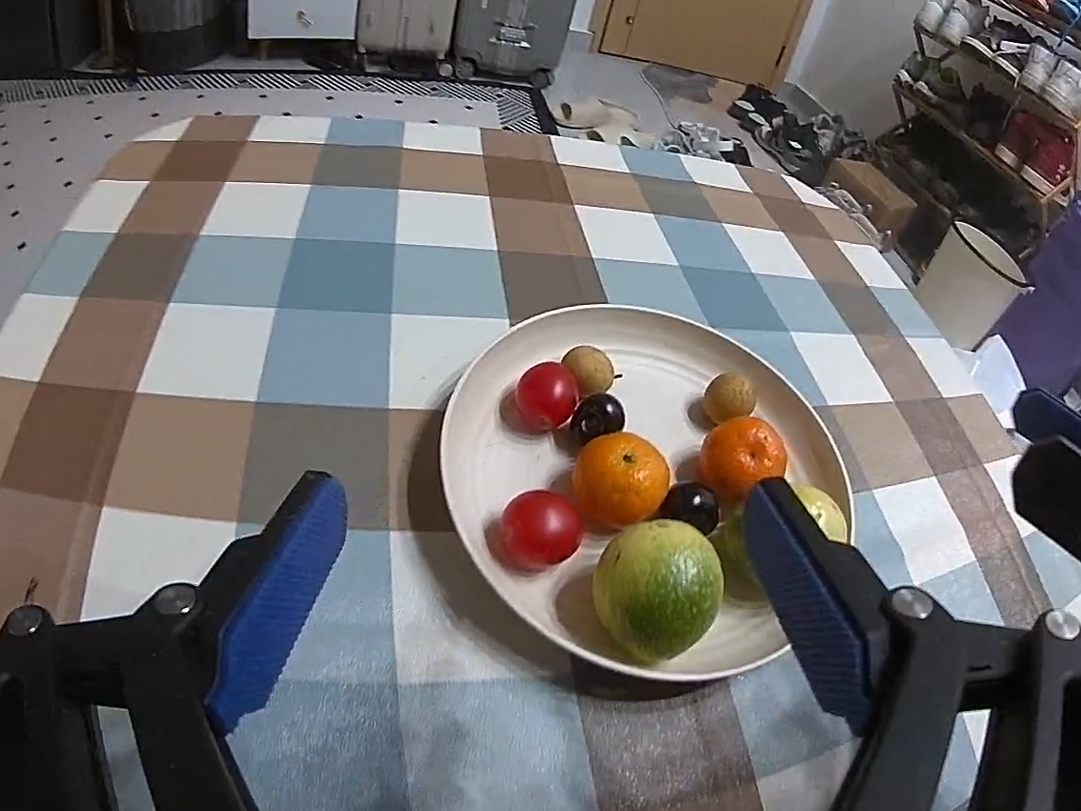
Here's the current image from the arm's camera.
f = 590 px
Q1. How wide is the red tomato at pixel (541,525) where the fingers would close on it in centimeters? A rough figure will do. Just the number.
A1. 4

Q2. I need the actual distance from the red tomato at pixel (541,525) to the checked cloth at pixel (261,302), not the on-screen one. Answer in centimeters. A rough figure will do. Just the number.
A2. 23

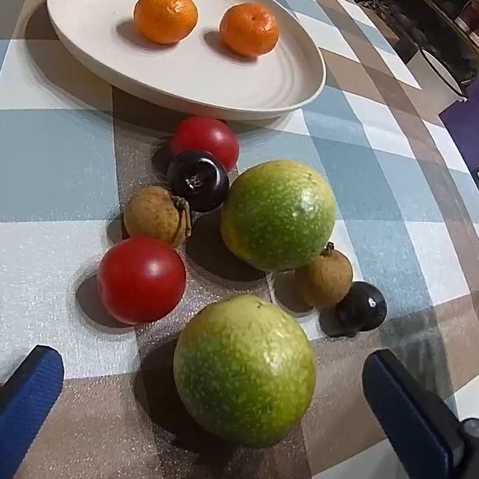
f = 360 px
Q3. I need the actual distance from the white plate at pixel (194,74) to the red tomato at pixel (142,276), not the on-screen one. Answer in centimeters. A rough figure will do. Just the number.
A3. 17

